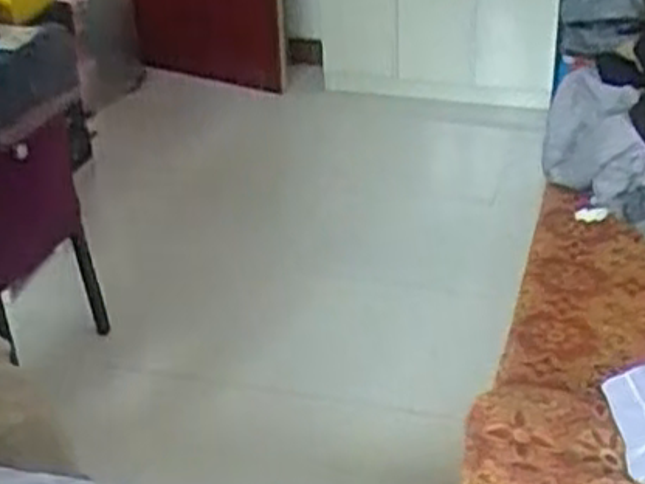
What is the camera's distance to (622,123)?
93.34 inches

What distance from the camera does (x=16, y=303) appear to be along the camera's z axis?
232.5 centimetres

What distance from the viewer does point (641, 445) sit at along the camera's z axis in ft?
4.56

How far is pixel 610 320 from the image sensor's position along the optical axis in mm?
2001

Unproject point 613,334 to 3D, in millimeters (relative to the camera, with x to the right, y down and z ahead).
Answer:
(573, 182, 1983)

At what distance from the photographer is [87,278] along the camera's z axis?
2350mm

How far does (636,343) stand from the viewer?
1.98m

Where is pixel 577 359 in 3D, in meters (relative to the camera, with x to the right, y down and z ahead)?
(0.491, 0.225, 1.936)

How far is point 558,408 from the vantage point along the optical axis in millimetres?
1491

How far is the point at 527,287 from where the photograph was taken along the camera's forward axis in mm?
2130

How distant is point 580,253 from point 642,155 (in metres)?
0.27

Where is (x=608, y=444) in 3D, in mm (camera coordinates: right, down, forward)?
(405, 286, 1415)

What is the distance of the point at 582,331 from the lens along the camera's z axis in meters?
1.97
